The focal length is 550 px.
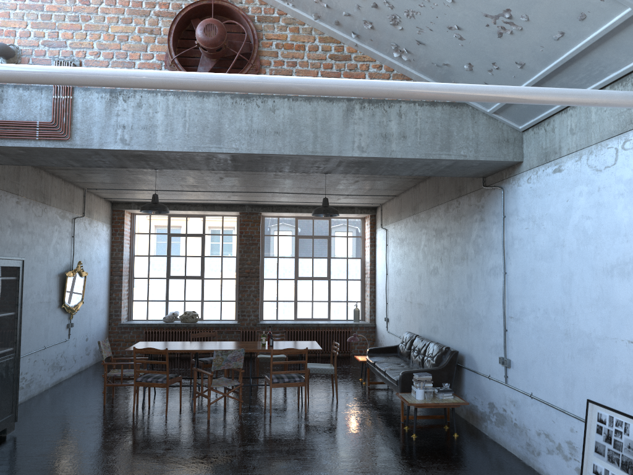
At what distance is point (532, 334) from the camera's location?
607 centimetres

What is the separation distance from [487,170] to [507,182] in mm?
292

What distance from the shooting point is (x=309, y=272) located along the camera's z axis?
49.7 feet

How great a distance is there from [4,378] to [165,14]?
4.93m

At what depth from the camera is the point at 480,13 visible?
15.4 ft

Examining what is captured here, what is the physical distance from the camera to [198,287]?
1484cm

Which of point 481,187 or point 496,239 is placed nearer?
point 496,239

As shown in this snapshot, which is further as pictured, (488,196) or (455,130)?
(488,196)

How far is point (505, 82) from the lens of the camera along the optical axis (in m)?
5.56

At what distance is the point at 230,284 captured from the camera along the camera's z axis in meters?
14.9

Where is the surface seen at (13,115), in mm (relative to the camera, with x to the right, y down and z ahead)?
(-3210, -1289, 5815)

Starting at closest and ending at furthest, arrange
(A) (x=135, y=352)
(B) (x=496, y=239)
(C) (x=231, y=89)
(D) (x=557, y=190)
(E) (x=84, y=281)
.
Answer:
(C) (x=231, y=89), (D) (x=557, y=190), (B) (x=496, y=239), (A) (x=135, y=352), (E) (x=84, y=281)

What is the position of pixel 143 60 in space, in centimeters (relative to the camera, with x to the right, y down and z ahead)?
(-192, -196, 609)

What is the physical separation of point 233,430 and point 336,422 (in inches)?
58.3

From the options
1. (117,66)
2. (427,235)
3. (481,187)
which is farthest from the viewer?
(427,235)

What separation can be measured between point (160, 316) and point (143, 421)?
7153 mm

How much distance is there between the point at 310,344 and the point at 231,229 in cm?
632

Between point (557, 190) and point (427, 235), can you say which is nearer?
point (557, 190)

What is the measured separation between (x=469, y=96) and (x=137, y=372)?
273 inches

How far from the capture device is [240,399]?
8.18m

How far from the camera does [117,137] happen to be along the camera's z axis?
5905 mm

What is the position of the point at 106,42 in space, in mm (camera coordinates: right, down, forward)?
(-2330, -2158, 6067)

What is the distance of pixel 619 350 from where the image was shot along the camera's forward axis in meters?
4.59
